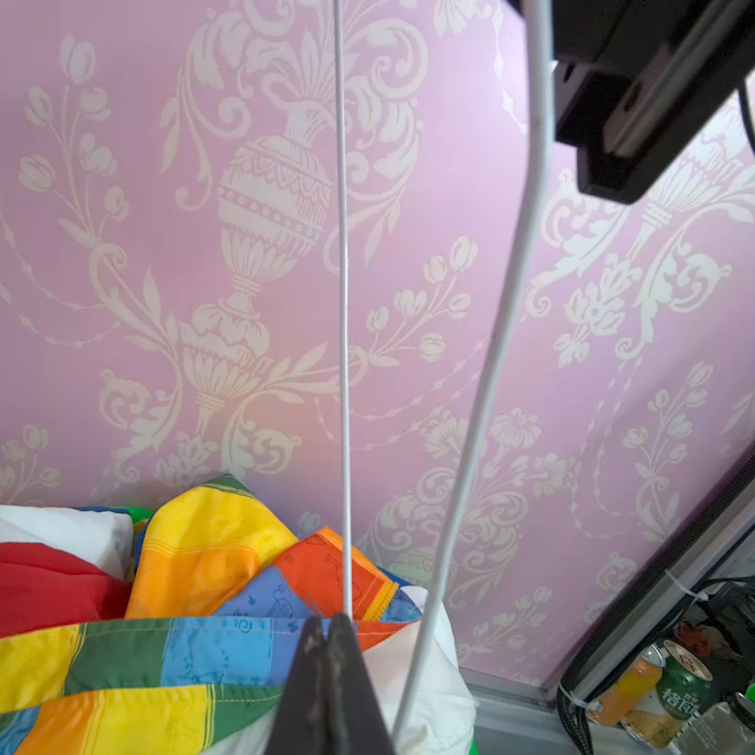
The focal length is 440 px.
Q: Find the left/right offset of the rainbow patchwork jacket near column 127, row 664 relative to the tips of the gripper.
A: Around 10.6 centimetres to the left.
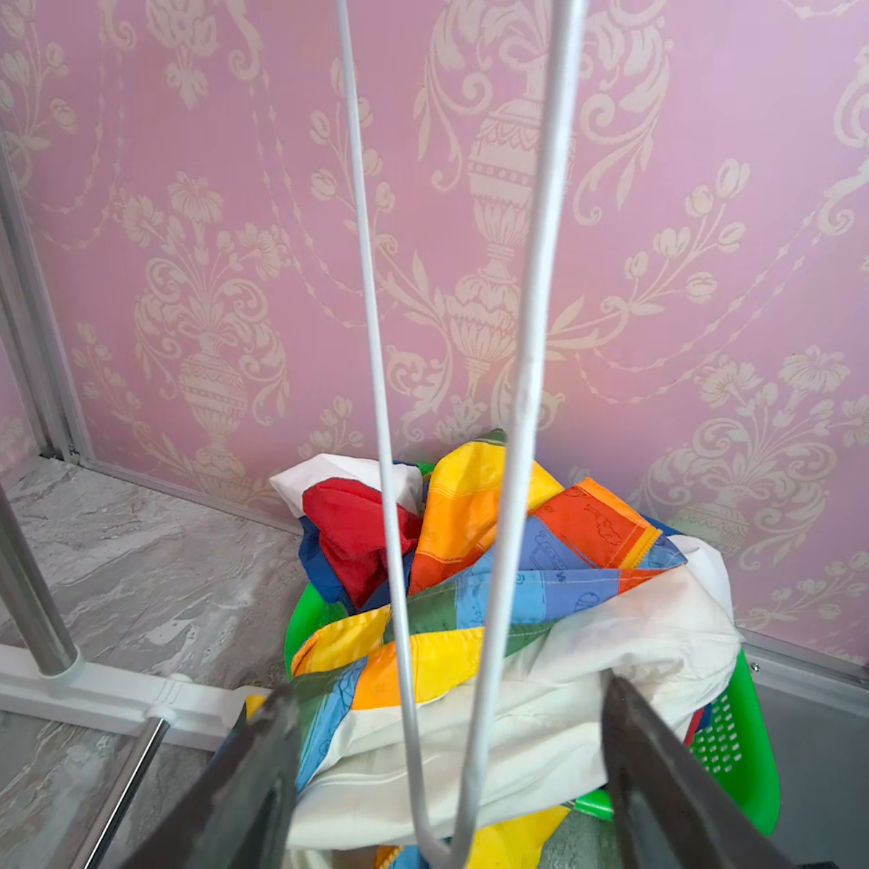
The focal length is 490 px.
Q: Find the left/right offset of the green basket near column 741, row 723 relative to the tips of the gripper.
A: Around 22.8 centimetres to the right.
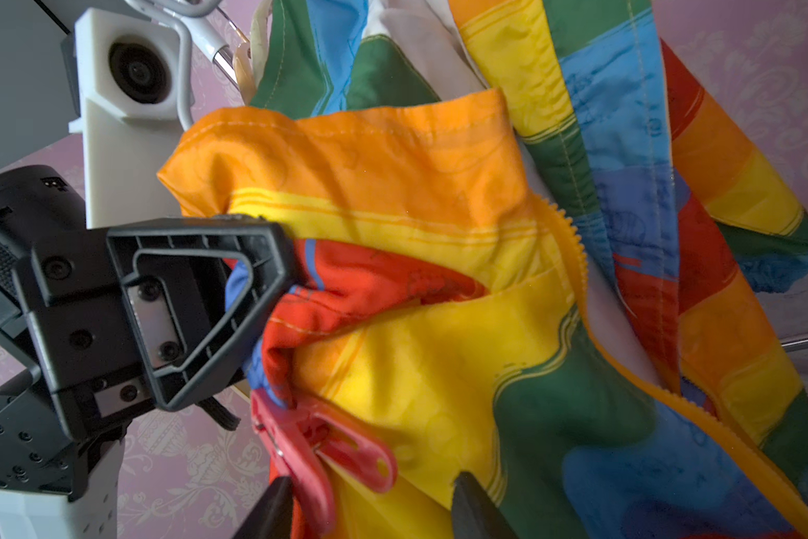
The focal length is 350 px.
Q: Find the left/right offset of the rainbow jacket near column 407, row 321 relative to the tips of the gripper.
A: Around 1.1 centimetres to the right.
